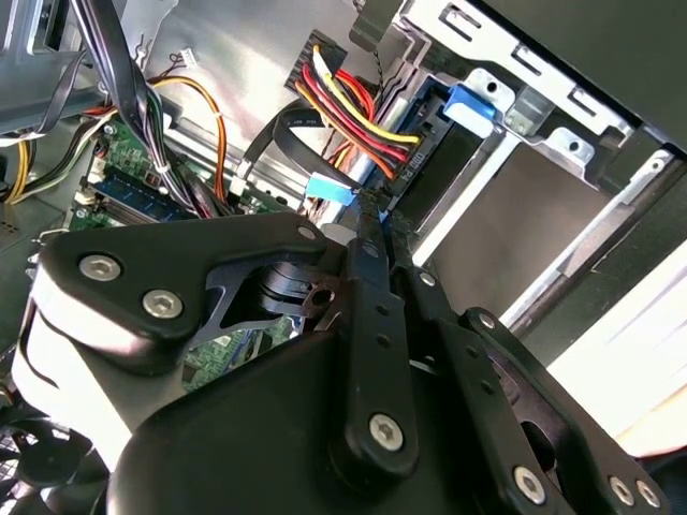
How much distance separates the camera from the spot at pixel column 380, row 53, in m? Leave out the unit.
0.274
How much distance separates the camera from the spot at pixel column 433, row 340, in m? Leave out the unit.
0.097
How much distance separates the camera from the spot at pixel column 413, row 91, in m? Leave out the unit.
0.153
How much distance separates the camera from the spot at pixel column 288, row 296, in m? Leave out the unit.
0.113
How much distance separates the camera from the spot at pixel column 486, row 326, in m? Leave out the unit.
0.114
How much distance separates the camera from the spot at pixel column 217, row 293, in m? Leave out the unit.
0.095
